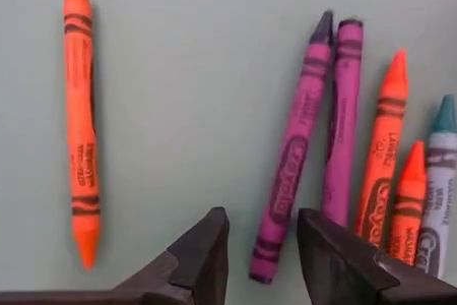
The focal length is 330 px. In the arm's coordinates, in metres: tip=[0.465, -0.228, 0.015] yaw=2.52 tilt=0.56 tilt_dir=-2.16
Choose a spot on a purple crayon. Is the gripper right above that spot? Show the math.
Purple crayon: at (291, 156)
Where the gripper would land: (263, 224)
Offset right in the image ≈ 0.009 m
Offset up in the image ≈ 0.021 m
Image right, in the arm's axes = (cos(yaw), sin(yaw)) = (cos(2.52), sin(2.52)) = (-0.813, 0.582)
Image up, in the arm's axes = (-sin(yaw), cos(yaw)) = (-0.582, -0.813)
Move = offset right × image right + offset up × image up = 0.009 × (-0.813, 0.582) + 0.021 × (-0.582, -0.813) = (-0.020, -0.012) m
Target = tip + move = (0.465, -0.228) + (-0.020, -0.012) = (0.445, -0.240) m
Length of the move = √((-0.020)² + (-0.012)²) = 0.023 m
Lined up (within 0.02 m)? 0.023 ≥ 0.02, so no
